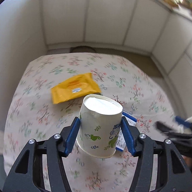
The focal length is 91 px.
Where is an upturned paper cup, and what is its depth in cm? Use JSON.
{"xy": [99, 127], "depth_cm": 9.3}
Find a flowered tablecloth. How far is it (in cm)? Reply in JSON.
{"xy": [41, 115], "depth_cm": 20.3}
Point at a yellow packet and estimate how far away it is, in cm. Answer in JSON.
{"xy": [75, 88], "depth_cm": 23.8}
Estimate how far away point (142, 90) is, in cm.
29.5
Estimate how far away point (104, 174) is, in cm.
15.5
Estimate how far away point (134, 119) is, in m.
0.221
